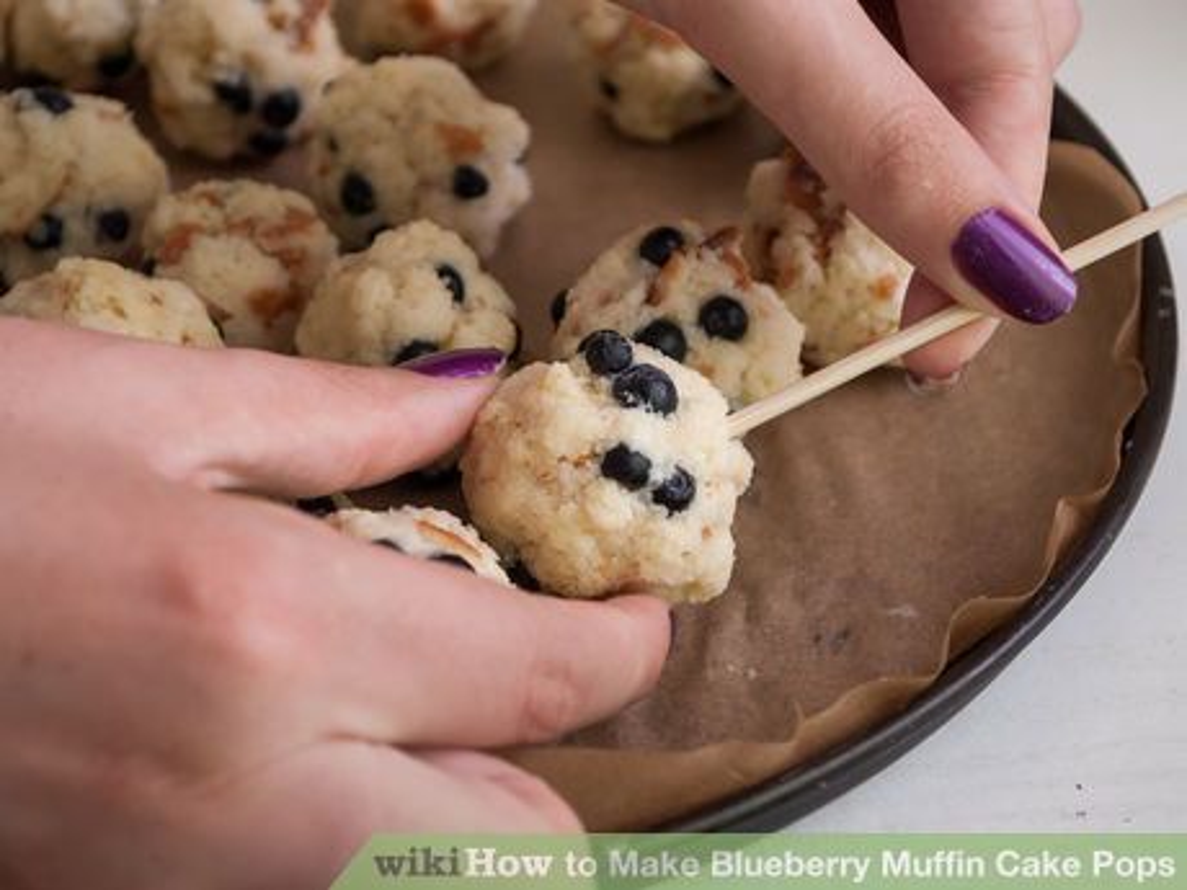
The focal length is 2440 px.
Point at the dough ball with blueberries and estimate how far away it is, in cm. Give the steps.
Position in the image: (610, 475)
Edge pixels: (478, 424), (731, 522)
Span in pixels = √((731 − 478)² + (522 − 424)²) = 271 px
Physical span ≈ 3.9 cm
Distance from the camera = focal length × physical span ÷ span in pixels = 2440 × 3.9 ÷ 271 = 35.1 cm
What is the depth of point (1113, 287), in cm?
42.7
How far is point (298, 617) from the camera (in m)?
0.292
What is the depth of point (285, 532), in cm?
29.7
